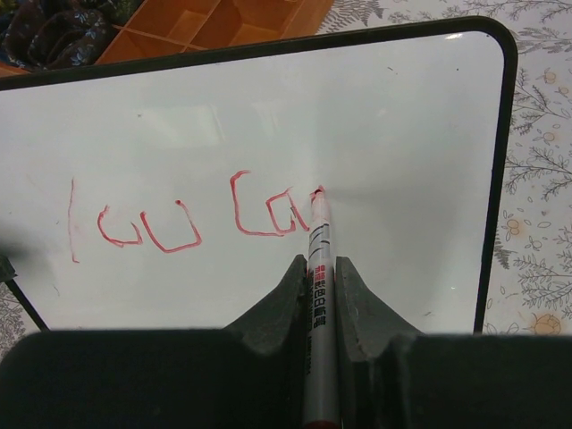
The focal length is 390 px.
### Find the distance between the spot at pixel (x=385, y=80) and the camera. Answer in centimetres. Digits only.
16.1

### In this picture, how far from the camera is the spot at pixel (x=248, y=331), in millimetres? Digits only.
79

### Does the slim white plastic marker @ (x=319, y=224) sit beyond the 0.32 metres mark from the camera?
nope

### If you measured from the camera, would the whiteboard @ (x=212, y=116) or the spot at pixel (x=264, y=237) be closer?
whiteboard @ (x=212, y=116)

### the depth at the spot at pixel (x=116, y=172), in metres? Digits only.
0.207

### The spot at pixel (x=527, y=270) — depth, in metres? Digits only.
0.285

